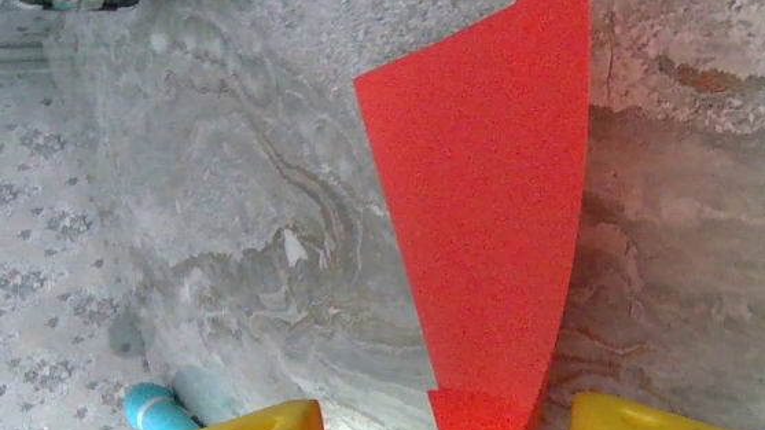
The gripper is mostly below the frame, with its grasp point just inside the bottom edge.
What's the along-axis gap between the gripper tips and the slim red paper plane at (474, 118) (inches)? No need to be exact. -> 3
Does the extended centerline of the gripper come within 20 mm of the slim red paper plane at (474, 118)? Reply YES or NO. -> NO
